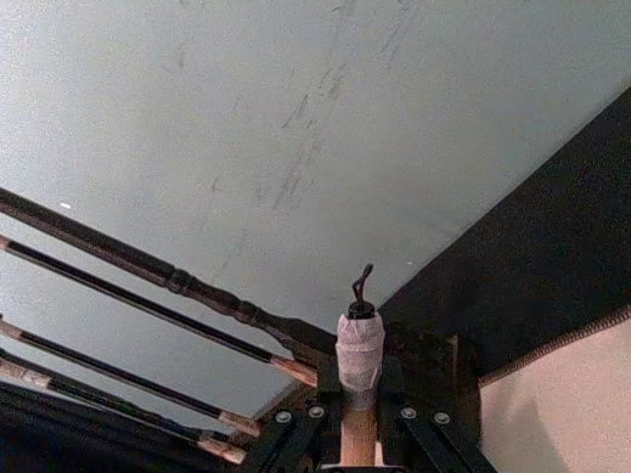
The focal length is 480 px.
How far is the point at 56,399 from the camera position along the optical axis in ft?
3.407

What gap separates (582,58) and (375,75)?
13.7 cm

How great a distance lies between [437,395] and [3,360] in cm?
35.2

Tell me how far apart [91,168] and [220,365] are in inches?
15.96

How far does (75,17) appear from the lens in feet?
1.164

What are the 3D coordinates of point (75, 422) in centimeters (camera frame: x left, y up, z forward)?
(50.1, -39.0, 103.5)

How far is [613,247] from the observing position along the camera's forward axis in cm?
25.3

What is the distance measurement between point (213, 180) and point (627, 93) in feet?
1.117

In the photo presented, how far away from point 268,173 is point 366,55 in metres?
0.149

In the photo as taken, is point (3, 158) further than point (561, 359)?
Yes

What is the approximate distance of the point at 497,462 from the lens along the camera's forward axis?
269 millimetres

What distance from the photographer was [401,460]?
0.444 feet

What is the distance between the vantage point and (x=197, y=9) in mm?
329

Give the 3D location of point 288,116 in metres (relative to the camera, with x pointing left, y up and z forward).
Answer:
(0.021, 0.096, 0.381)

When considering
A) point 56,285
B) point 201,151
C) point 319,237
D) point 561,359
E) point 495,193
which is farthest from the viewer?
point 56,285

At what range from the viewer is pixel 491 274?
35.4 centimetres

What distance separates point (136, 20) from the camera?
346 mm

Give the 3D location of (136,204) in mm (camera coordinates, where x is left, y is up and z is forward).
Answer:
(186, 33, 507)

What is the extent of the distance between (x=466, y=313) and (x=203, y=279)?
338 mm

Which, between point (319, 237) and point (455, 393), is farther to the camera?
point (319, 237)

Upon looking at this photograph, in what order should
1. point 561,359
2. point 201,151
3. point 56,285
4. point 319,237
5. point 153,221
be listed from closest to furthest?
point 561,359
point 201,151
point 319,237
point 153,221
point 56,285

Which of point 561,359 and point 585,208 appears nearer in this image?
point 561,359

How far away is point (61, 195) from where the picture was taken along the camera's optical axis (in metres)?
0.521
